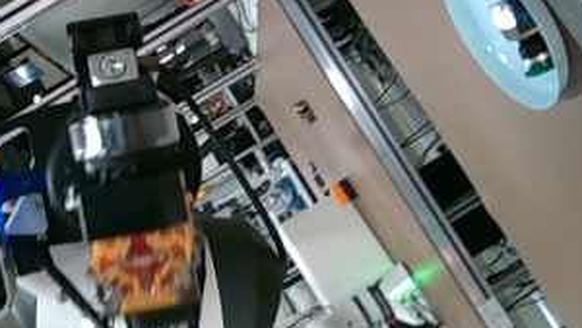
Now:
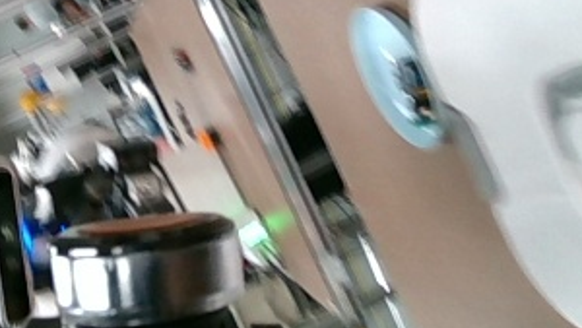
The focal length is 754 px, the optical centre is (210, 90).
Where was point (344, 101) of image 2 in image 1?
[459, 92]
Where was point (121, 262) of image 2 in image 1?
moved
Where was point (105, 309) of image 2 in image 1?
moved
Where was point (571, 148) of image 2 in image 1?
out of view
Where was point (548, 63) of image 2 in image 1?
out of view
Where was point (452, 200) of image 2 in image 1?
out of view
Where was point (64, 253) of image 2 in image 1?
moved
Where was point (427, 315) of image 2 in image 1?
out of view
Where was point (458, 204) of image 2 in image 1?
out of view
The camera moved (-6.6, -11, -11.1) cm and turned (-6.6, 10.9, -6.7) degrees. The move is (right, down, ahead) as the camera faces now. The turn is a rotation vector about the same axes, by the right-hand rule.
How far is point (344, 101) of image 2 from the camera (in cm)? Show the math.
Same point in image 1: (459, 92)
Lens distortion: small
Without the rotation = (459, 92) rotated by (6.6, -10.9, 6.7) degrees = (312, 26)
Disparity in y = 26 - 101 = -75 px
Pixels from centre = 26 - 90 = -64 px
Depth = (focal length × move down - pixels from centre × move ahead) / disparity = (754 × (-11) - (-64) × (-11.1)) / (-75) = (-8294 - 710.4) / (-75) = -9004.4 / (-75) = 120.1 cm
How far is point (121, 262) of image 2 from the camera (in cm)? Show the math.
Same point in image 1: it moved, so can't triangulate
Estimated depth ≈ 13.7 cm
